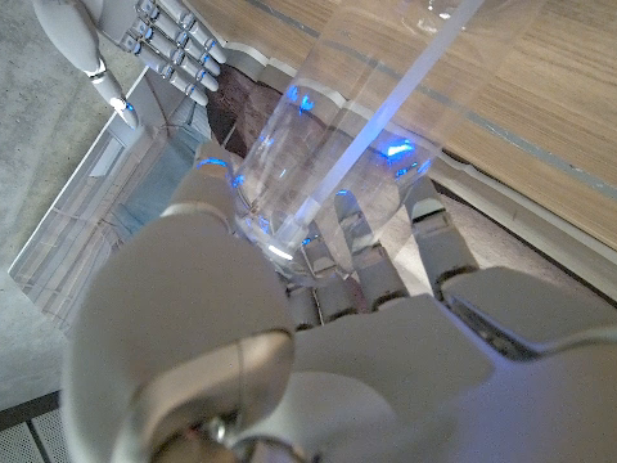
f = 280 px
measured depth of point <39, 359> (meters):
1.08
farther object (point <480, 246> | point <135, 75>):
point <135, 75>
depth difference (point <304, 26> farther than point <573, 174>) (meters):
0.12
further back: point <28, 198> or point <192, 54>:
point <28, 198>
